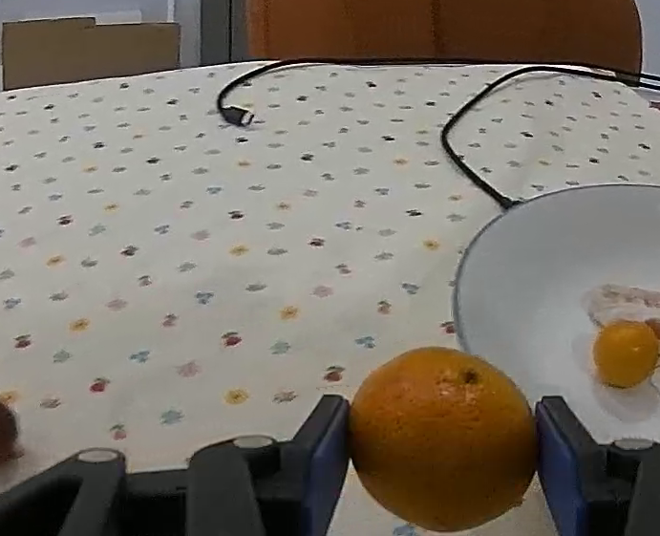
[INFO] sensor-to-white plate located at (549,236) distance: 292 mm
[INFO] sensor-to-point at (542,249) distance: 289 mm
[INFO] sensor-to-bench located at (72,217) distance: 348 mm
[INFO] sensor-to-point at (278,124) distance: 444 mm
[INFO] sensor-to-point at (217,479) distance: 93 mm
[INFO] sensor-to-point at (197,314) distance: 292 mm
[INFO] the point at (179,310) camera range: 296 mm
